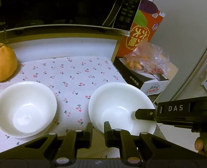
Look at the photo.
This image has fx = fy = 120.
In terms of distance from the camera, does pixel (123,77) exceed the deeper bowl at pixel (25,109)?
Yes
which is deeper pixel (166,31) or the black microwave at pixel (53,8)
Pixel (166,31)
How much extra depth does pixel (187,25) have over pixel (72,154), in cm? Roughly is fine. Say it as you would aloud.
Forty-two centimetres
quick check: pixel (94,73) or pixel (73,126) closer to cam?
Pixel (73,126)
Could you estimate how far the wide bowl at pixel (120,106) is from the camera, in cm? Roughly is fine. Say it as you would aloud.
Twenty-one centimetres
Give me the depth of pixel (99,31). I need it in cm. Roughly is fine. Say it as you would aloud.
Forty-one centimetres
